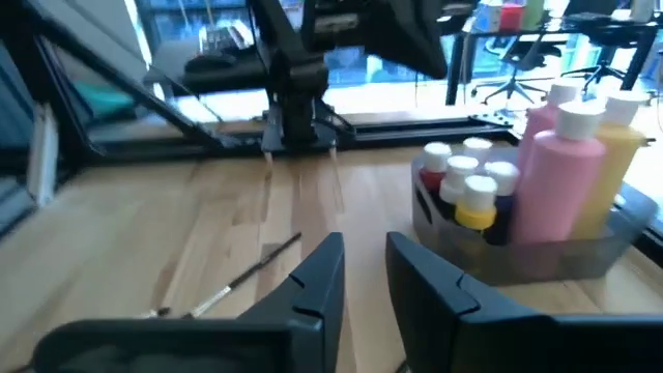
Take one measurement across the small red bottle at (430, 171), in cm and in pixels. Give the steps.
Physical span ≈ 5.1 cm
Opposite edges: (426, 188), (440, 142)
Span in pixels = sqrt((440 - 426)^2 + (188 - 142)^2) = 48 px
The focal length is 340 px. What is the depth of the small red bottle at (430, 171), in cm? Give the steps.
Depth = focal length * physical span / span in pixels = 340 * 5.1 / 48 = 36.1 cm
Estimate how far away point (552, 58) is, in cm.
284.9
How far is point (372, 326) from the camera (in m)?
0.291
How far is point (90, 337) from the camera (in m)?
0.034
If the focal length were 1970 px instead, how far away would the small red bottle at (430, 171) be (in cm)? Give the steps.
Depth = focal length * physical span / span in pixels = 1970 * 5.1 / 48 = 209.3 cm
